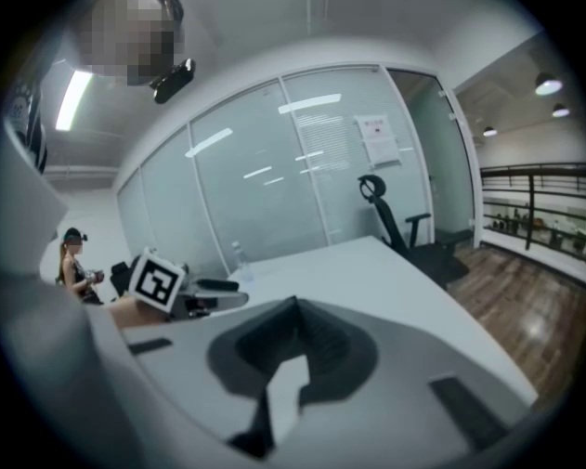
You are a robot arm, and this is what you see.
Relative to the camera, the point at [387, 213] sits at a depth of 64.9 centimetres.
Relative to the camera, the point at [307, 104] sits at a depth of 97.5 centimetres.
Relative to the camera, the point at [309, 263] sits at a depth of 77.2 centimetres.
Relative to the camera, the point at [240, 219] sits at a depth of 128.3 centimetres.
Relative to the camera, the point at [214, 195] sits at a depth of 126.6 centimetres.
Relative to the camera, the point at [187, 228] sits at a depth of 139.3 centimetres.
